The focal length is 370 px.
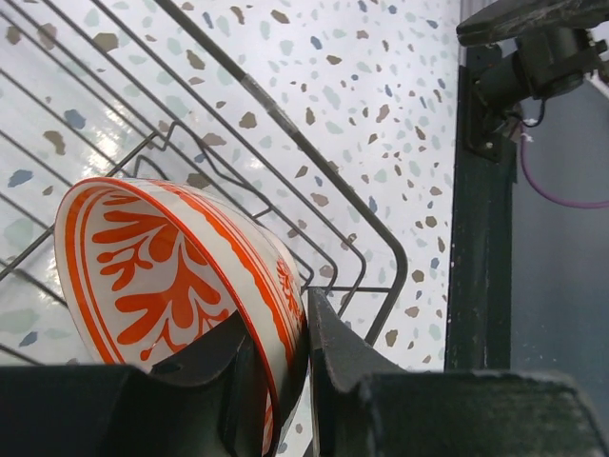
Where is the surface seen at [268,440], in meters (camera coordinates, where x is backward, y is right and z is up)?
(-0.108, -0.012, -0.061)

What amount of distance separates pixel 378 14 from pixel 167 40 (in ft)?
0.888

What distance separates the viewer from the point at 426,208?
44.4 centimetres

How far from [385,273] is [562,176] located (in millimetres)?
423

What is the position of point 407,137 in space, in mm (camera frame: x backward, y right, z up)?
(-447, 117, 113)

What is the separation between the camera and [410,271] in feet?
1.362

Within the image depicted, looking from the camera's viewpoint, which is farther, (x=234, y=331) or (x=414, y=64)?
(x=414, y=64)

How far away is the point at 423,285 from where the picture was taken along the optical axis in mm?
422

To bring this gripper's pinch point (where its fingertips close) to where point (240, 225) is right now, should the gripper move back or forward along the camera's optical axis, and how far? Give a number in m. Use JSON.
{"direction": "back", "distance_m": 0.035}

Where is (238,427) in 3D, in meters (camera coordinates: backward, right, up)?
(-0.067, -0.013, -0.035)

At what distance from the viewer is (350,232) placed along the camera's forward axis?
382mm

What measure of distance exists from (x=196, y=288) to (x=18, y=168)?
0.180 m

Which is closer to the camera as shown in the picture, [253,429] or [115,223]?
[253,429]

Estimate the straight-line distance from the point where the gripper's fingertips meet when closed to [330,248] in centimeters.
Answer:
22.1

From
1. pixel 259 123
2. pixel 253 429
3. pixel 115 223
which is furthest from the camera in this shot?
pixel 259 123

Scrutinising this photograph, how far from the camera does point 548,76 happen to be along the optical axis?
42.3cm

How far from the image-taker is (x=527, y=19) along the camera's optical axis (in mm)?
95

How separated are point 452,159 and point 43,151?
43.7 centimetres

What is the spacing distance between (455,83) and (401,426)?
1.855 ft

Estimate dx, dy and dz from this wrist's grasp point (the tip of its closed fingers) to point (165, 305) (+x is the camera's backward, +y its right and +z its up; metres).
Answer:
(-0.024, -0.060, -0.010)

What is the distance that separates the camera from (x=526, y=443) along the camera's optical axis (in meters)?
0.030

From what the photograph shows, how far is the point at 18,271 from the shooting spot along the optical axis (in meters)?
0.242

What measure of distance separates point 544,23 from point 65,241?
0.174m

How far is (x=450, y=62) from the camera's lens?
51.5cm

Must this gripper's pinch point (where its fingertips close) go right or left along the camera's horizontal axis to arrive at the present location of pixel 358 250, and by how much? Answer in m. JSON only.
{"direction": "right", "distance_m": 0.057}

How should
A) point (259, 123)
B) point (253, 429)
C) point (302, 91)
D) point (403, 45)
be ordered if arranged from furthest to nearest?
point (403, 45), point (302, 91), point (259, 123), point (253, 429)

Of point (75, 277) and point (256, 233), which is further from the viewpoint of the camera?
point (75, 277)
